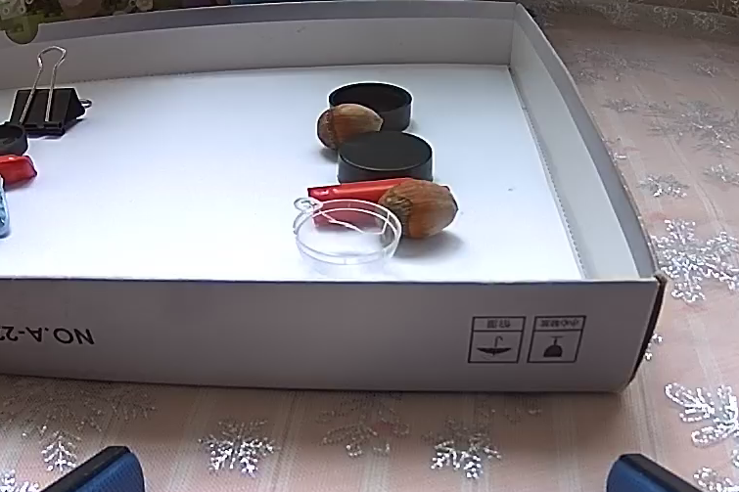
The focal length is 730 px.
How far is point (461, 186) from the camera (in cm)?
25.7
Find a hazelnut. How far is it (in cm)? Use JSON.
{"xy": [343, 120], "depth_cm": 26.9}
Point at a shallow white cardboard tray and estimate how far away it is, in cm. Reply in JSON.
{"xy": [202, 159], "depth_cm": 27.5}
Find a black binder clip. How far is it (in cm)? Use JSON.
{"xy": [44, 111], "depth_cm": 30.0}
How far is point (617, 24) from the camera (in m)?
0.413
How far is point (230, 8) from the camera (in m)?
0.342
